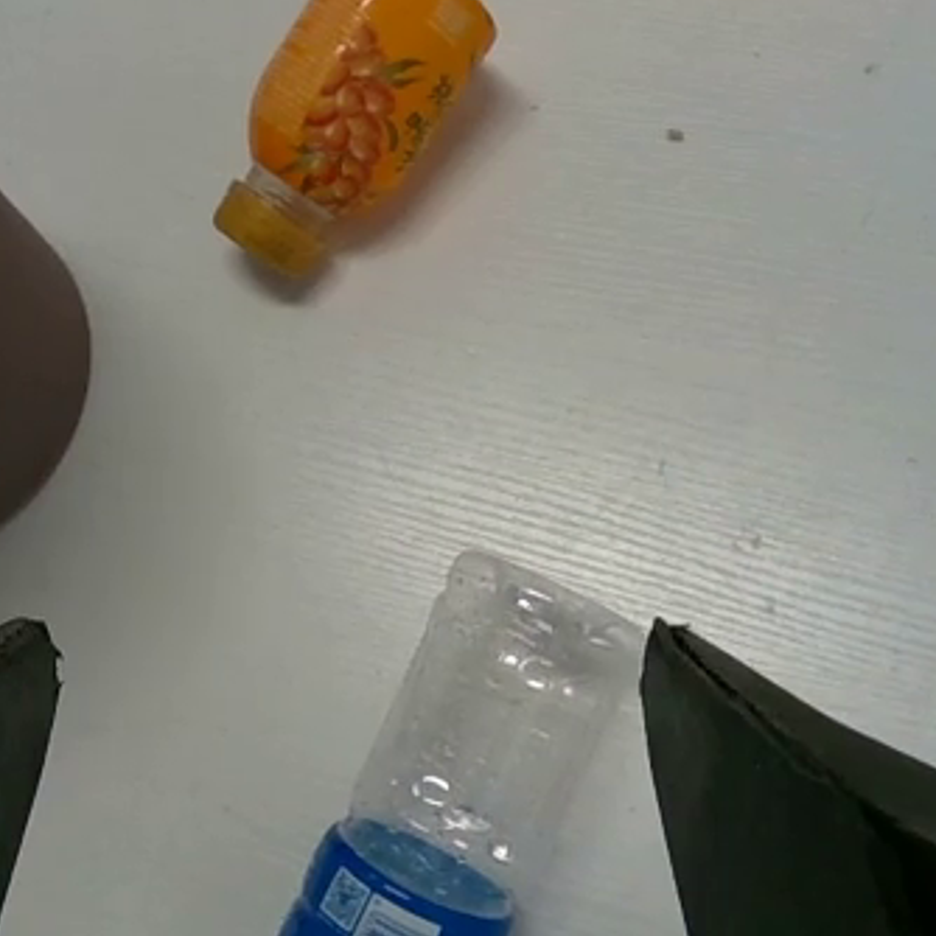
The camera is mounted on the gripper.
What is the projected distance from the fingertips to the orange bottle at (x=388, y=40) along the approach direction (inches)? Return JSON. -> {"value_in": 11}
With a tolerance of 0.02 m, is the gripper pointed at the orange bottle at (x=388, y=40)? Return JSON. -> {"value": false}
